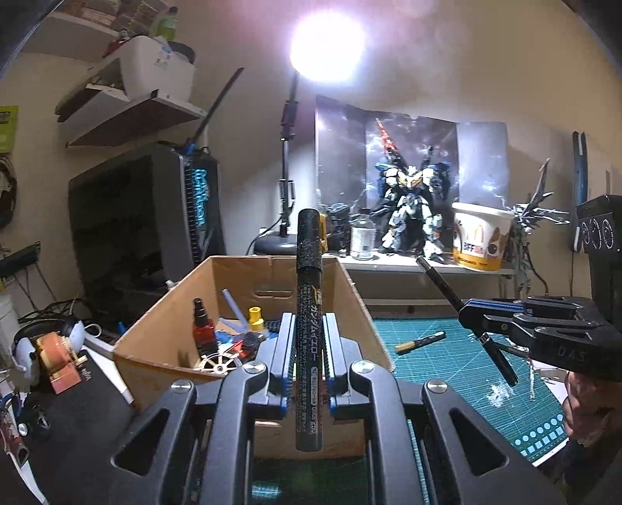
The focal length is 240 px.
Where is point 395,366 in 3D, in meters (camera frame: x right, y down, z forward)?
(0.156, 0.193, 0.388)

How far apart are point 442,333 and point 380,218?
0.327 meters

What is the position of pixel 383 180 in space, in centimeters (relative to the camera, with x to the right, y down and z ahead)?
(18.2, -20.2, 55.8)

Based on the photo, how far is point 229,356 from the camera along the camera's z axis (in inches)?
12.85

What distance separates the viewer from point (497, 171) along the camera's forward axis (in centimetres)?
48.0

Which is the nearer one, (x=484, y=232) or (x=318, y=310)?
(x=318, y=310)

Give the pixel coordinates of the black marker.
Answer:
(309, 330)

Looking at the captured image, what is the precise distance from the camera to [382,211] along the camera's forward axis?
57.4 cm

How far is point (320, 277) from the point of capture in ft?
0.438

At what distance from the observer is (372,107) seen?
565 millimetres

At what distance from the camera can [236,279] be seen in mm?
507

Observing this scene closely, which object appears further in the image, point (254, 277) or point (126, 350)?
point (254, 277)

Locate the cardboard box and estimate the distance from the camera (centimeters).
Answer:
(360, 306), 29.2 centimeters

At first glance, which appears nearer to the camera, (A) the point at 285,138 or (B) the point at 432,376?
(B) the point at 432,376

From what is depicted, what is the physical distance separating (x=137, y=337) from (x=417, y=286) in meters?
0.624

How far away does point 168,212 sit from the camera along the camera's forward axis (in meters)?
0.426

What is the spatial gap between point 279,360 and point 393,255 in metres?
0.541

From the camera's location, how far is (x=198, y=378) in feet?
0.548

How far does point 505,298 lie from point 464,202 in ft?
1.099
